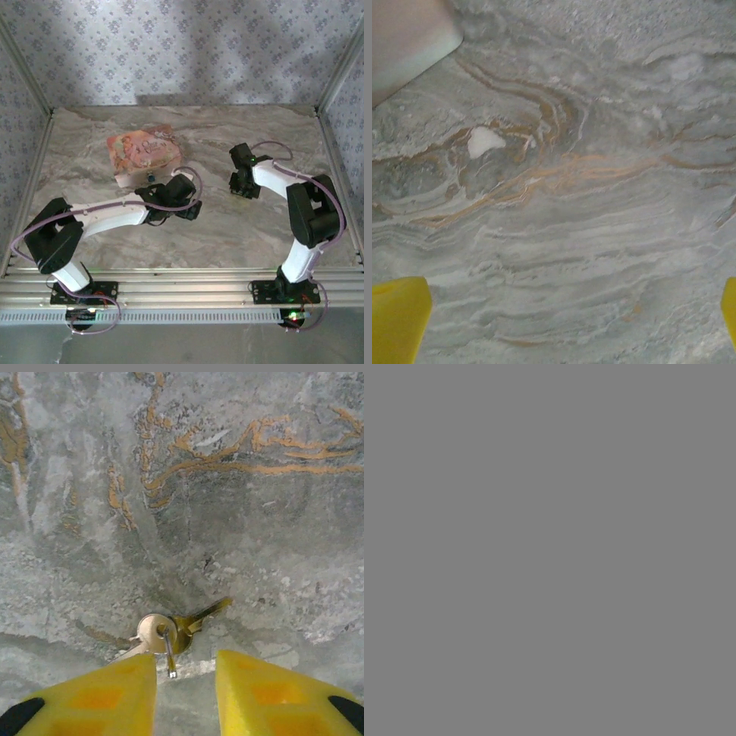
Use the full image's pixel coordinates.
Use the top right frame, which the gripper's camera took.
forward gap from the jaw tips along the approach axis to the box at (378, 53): 9.3 cm
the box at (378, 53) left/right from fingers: 10.0 cm to the left
